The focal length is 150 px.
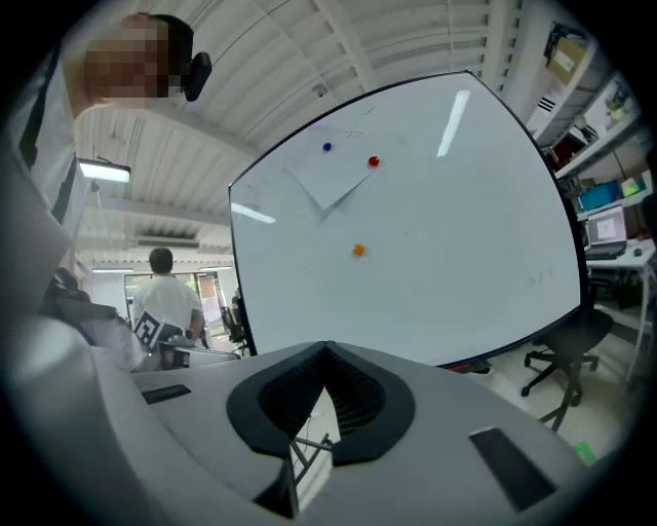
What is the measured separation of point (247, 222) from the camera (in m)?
0.600

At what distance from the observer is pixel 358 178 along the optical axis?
16.04 inches

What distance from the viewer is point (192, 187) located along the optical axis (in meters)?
1.708

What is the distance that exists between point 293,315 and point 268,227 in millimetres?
331

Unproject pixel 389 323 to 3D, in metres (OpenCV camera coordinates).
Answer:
(0.158, 0.162, 0.372)

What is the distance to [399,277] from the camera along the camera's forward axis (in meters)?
0.365

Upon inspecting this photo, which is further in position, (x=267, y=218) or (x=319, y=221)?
(x=267, y=218)

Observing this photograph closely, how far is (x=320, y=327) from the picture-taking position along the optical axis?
45.4cm

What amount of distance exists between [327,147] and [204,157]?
1.975m

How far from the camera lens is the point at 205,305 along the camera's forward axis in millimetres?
3668

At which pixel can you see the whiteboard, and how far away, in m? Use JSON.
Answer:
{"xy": [432, 237], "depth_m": 0.332}

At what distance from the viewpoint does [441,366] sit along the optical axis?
30.3cm

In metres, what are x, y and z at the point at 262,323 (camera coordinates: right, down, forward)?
(-0.265, 0.246, 0.560)

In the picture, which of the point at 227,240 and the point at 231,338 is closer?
the point at 231,338

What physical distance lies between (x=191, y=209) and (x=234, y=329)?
8.775 feet

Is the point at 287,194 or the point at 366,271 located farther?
the point at 287,194

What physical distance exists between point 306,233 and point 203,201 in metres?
2.776

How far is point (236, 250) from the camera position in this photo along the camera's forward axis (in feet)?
2.071
